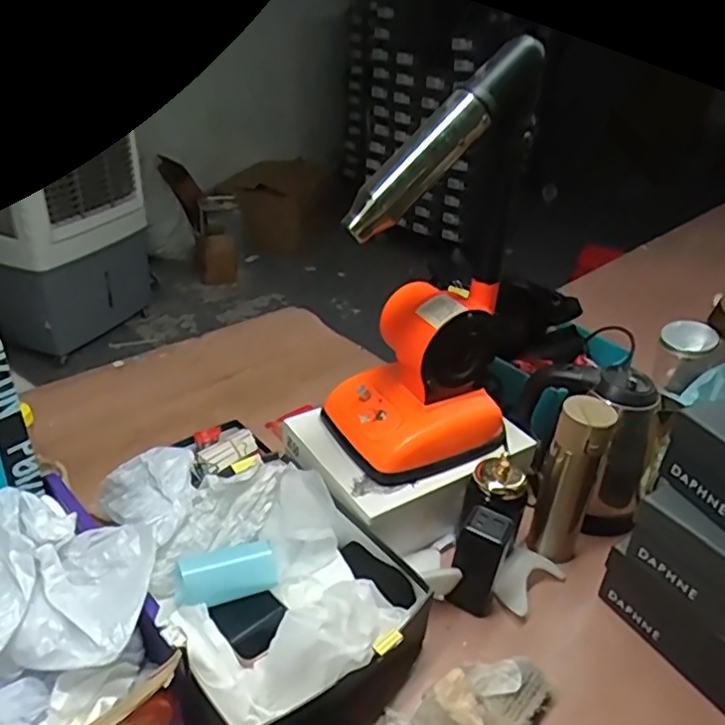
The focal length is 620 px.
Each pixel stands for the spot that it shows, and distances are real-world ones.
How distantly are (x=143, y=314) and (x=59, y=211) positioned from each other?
601mm

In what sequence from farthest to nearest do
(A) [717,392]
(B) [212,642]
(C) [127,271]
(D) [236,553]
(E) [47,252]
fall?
(C) [127,271]
(E) [47,252]
(A) [717,392]
(D) [236,553]
(B) [212,642]

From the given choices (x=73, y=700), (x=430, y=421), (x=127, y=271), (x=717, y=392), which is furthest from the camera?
(x=127, y=271)

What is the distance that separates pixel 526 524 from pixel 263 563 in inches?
14.80

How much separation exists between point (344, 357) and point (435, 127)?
2.301 feet

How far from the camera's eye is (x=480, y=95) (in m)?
0.631

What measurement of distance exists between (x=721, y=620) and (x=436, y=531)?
0.360 metres

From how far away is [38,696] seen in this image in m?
0.528

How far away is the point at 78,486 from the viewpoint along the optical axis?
0.932 metres

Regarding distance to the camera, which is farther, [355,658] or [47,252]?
[47,252]

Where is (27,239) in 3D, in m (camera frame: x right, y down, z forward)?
(-1.105, -0.404, 2.058)

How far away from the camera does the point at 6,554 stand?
56.6 cm

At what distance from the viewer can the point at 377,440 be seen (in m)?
0.789

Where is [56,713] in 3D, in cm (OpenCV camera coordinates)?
(-25.4, 29.1, 51.8)

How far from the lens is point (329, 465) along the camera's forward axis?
0.821m

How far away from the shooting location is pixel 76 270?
2214 millimetres

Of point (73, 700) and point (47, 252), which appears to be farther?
point (47, 252)

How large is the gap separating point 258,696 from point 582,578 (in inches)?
17.66

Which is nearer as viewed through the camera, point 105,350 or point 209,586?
point 209,586

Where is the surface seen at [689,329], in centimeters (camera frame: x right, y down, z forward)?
(53.9, -5.5, 102.7)

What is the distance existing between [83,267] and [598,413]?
6.581ft

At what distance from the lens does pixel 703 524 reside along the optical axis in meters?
0.668

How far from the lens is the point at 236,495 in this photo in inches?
30.05
